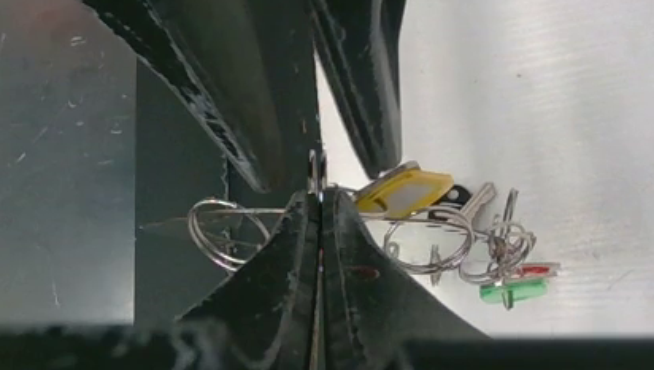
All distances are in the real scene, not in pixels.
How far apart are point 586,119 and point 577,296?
0.295 ft

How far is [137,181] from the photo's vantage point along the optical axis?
442mm

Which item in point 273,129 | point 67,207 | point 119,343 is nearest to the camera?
point 119,343

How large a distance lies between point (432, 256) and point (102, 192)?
0.222 m

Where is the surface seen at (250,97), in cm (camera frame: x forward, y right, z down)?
(14.9, -1.7, -1.9)

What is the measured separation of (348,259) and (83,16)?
44.2cm

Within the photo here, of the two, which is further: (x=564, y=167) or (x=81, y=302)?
(x=81, y=302)

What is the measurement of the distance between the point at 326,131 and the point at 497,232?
11.5cm

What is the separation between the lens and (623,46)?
13.92 inches

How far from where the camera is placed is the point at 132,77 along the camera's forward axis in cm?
45.9

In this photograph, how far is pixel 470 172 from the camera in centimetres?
37.1

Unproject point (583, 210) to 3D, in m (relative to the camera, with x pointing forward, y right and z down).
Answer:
(0.348, 0.130, 0.012)

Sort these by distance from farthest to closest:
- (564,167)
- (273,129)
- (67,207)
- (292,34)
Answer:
1. (67,207)
2. (292,34)
3. (564,167)
4. (273,129)

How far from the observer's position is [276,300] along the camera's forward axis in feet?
0.284

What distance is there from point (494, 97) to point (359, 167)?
8.5 centimetres

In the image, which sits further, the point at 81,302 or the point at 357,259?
the point at 81,302

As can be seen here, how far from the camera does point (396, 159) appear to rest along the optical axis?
0.500 feet

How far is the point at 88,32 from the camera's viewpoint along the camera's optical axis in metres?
0.479

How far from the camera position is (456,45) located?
1.264 ft

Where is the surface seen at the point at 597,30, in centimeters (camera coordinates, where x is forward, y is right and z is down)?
(36.0, 14.5, -8.2)

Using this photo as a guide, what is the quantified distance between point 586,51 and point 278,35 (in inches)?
7.20

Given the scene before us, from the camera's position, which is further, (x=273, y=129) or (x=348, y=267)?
(x=273, y=129)

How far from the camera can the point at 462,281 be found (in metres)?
0.363
